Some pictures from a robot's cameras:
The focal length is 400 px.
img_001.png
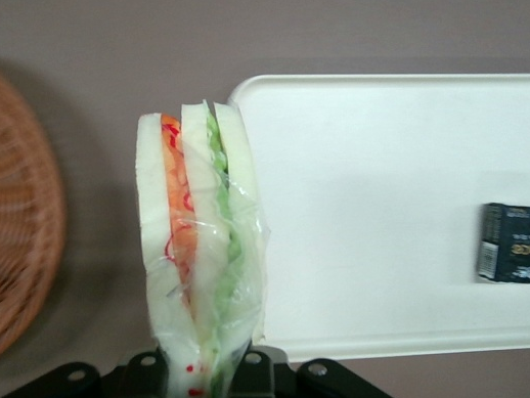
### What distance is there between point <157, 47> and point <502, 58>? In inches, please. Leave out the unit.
12.8

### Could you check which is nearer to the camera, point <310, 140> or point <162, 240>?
point <162, 240>

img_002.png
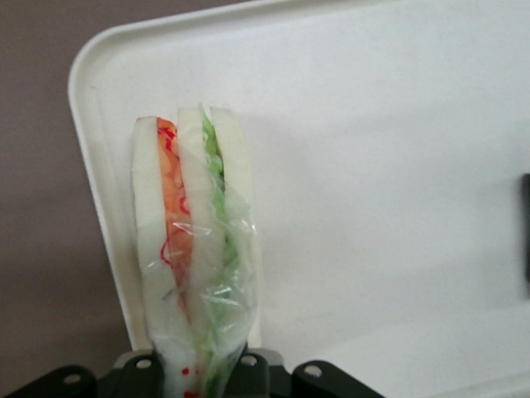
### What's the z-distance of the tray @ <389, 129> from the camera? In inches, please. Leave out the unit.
9.0

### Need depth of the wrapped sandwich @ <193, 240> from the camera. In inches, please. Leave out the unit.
5.1

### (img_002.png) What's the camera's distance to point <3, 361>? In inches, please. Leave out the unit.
8.8

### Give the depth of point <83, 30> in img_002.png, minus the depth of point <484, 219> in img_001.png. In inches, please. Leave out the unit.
-6.8

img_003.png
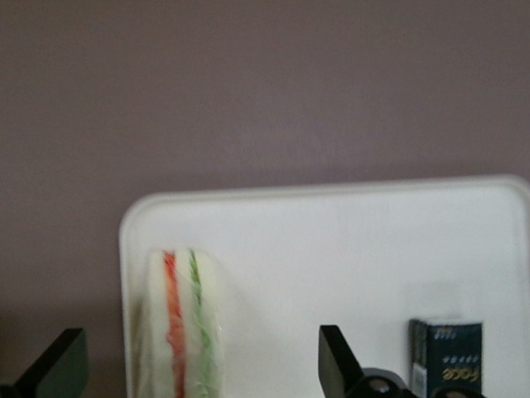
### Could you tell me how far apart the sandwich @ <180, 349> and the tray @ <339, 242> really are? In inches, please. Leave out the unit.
6.2

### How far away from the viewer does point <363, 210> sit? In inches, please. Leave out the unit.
13.9

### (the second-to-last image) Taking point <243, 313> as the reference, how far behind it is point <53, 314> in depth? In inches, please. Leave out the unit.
3.9

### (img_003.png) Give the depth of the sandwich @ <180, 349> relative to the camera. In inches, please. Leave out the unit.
12.0

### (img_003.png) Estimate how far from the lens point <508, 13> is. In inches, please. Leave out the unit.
15.5

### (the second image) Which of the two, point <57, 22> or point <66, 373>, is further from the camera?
point <57, 22>

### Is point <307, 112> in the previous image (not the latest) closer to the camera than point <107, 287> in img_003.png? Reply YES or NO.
YES

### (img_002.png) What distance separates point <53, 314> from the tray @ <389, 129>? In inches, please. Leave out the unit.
8.7

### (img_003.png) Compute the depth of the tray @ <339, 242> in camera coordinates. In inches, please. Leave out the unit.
13.7

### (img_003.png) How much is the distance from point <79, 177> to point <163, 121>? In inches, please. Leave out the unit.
3.2

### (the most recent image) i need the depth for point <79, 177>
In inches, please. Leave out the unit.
12.6

